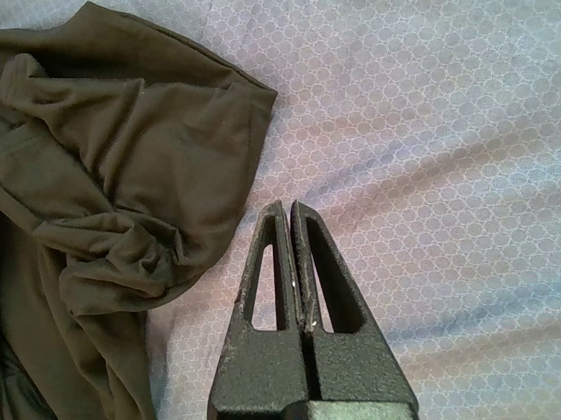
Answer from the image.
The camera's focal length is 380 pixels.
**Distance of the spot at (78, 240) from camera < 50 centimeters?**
yes

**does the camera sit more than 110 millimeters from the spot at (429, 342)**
yes

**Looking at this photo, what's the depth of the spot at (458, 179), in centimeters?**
Looks like 23.8 centimeters.

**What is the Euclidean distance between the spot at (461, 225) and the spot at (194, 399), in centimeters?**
Just about 23.2 centimeters.

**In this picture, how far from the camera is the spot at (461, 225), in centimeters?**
Roughly 23.9 centimeters from the viewpoint.

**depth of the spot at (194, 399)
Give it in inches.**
Its depth is about 11.4 inches.

